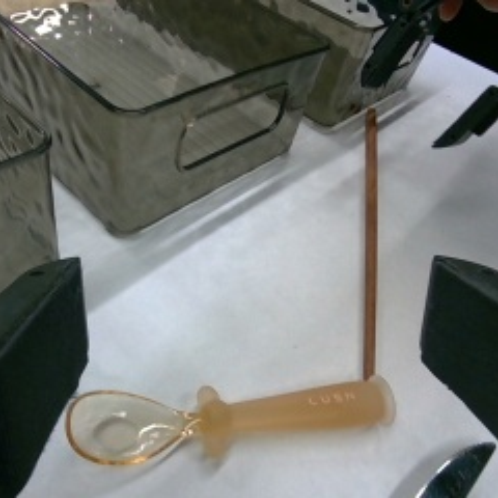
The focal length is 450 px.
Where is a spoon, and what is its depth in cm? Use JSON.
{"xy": [123, 428], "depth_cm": 17.3}
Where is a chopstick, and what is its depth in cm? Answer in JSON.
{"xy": [370, 237], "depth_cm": 26.9}
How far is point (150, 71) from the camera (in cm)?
35.2
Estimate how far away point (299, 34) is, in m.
0.271
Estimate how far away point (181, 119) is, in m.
0.203
